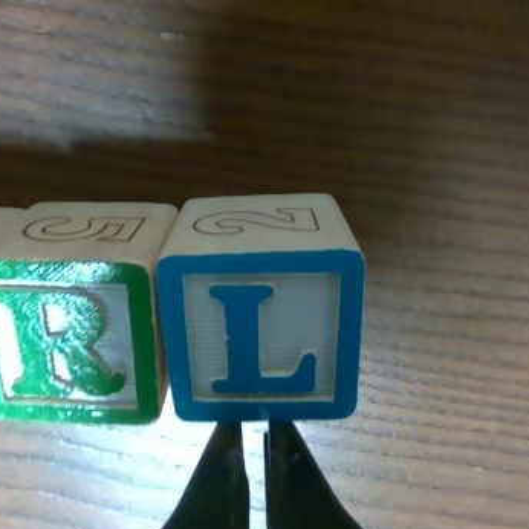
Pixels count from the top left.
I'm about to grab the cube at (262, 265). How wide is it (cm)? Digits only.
3
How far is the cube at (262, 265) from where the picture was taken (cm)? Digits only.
7
